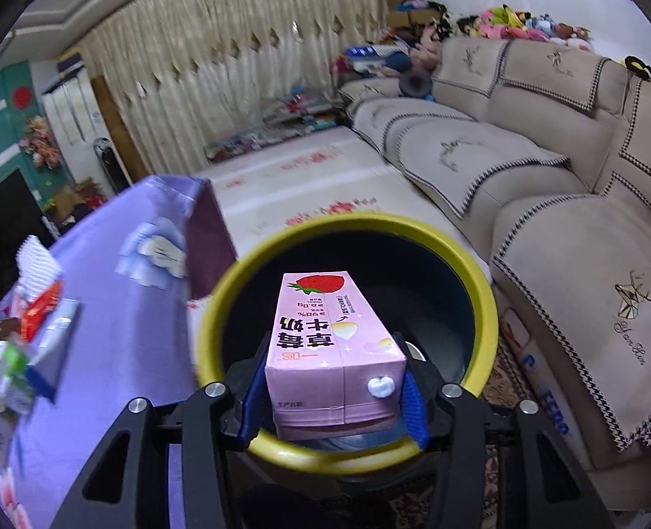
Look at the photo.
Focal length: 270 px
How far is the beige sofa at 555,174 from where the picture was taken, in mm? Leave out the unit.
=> 636
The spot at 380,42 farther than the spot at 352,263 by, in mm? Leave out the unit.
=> 1588
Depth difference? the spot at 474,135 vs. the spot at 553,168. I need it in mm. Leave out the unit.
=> 215
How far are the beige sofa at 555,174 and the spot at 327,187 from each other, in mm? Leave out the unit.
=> 1078
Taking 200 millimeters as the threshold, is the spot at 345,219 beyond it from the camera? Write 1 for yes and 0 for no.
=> 1
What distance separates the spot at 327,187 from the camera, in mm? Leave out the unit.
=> 1376
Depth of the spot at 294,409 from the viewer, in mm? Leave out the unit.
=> 88
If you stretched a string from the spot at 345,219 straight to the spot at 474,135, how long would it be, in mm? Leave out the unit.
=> 947
